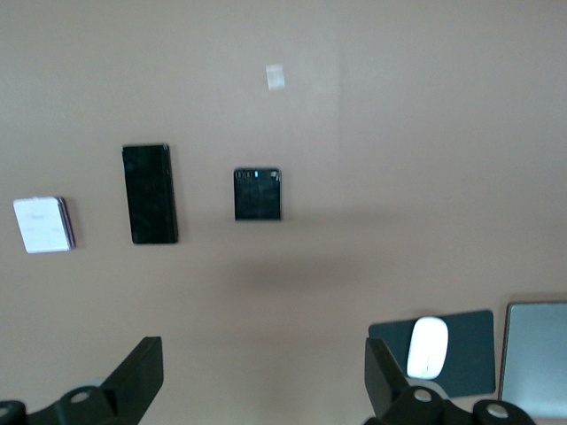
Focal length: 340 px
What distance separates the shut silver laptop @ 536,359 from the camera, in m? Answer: 0.565 m.
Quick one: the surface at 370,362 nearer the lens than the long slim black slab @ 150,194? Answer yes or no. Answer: Yes
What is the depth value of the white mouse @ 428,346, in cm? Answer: Around 56.3 cm.
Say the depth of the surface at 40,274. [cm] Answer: Looks like 57.6 cm.
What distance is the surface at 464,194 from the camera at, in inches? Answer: 20.6 in, roughly.
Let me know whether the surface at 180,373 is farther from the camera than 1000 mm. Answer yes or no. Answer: No
